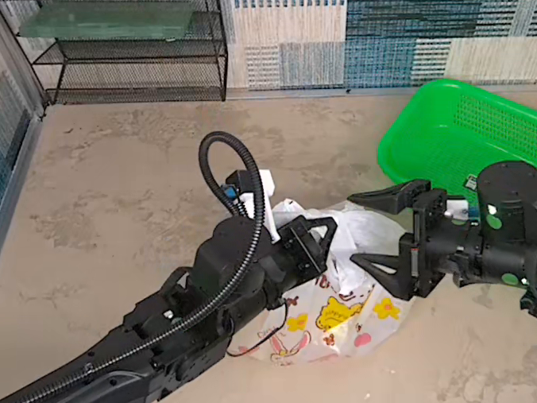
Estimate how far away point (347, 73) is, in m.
1.24
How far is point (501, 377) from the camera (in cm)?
87.4
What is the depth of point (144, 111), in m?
1.21
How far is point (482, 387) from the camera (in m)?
0.86
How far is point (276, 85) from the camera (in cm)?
125.8
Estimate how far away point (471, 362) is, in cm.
88.7
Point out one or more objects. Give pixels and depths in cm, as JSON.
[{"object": "black wire mesh shelf", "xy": [110, 11], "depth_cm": 109.1}, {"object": "green board on shelf", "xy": [81, 20], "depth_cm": 100.1}]
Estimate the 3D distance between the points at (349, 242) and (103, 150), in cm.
62.9
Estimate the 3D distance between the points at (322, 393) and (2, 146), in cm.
75.0
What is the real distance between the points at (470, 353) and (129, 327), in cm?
55.0
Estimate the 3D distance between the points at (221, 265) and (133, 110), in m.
0.75
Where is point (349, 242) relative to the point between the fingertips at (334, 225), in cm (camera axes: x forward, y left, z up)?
-1.0, -1.8, -2.0
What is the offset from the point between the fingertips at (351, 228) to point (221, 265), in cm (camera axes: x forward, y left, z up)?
-13.7, 12.8, -1.6
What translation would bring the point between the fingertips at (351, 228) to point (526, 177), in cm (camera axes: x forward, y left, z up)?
-15.0, -14.2, 6.4
